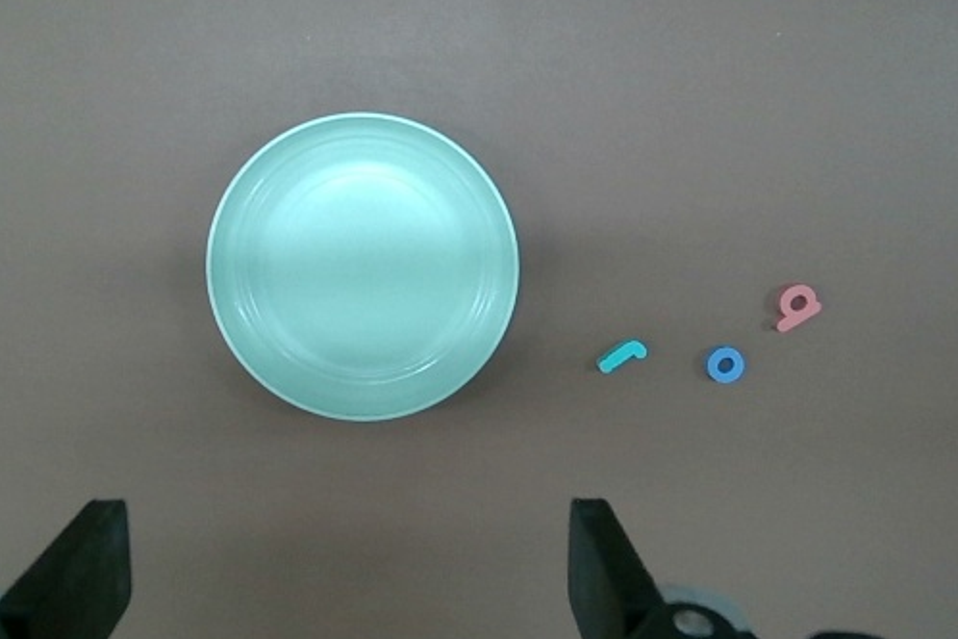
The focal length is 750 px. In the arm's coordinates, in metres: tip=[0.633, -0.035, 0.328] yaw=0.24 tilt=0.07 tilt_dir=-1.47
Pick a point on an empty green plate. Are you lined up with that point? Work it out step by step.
Empty green plate: pixel (364, 266)
Where the gripper would land: (387, 250)
Error right in the picture ~ -0.016 m
Error up in the picture ~ -0.011 m
Picture right, in the arm's axes = (cos(yaw), sin(yaw)) = (cos(0.24), sin(0.24)) = (0.971, 0.238)
Picture up, in the arm's axes = (-sin(yaw), cos(yaw)) = (-0.238, 0.971)
Move = error right * picture right + error up * picture up = -0.016 * (0.971, 0.238) + (-0.011) * (-0.238, 0.971) = (-0.013, -0.014) m
Target = tip + move = (0.633, -0.035) + (-0.013, -0.014) = (0.620, -0.049) m
Distance to move = sqrt((-0.013)**2 + (-0.014)**2) = 0.019 m
Lined up (within 0.02 m)? 0.019 < 0.02, so yes
